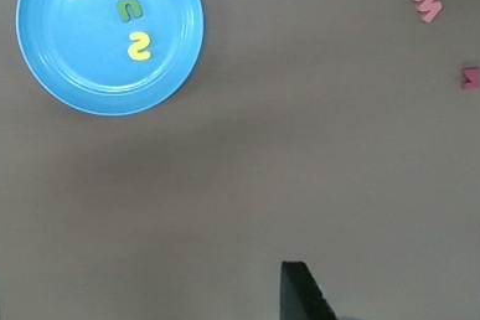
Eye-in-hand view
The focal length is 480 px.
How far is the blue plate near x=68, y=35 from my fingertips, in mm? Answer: 395
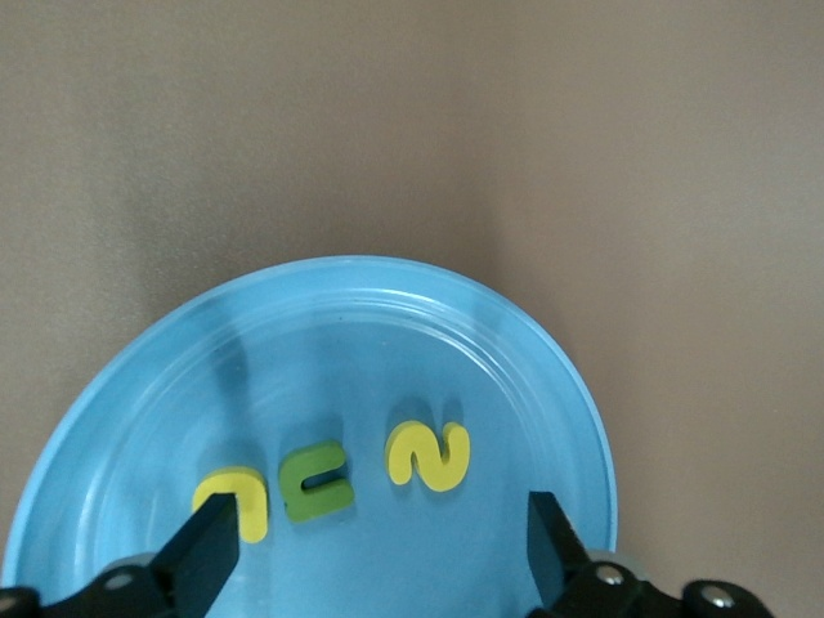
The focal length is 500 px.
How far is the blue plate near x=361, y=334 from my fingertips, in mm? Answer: 58
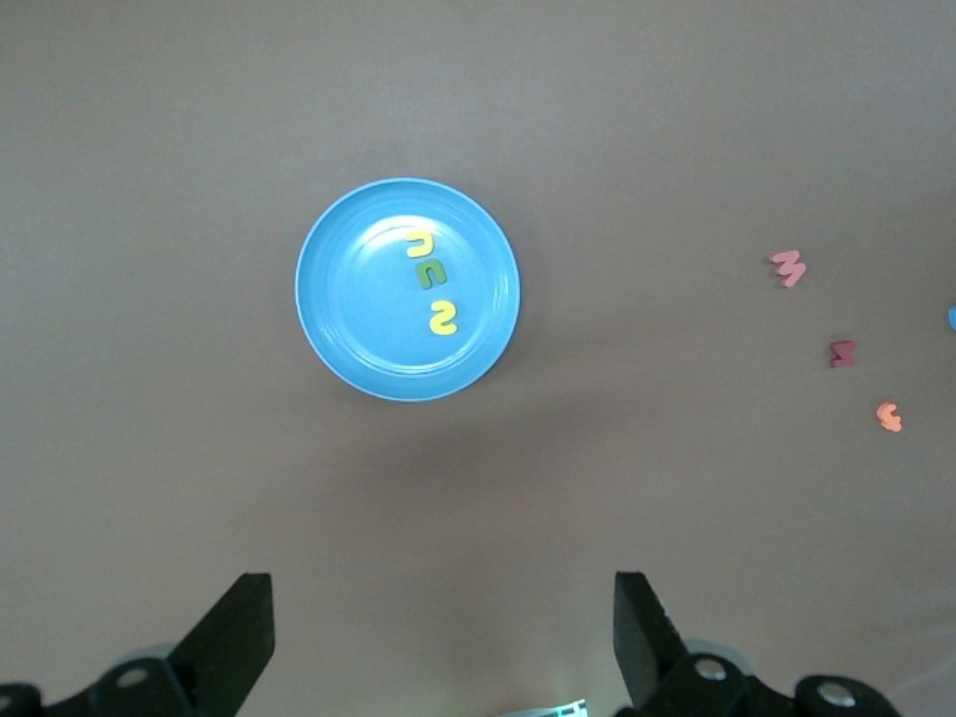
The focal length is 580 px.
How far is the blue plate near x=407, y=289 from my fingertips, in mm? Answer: 391
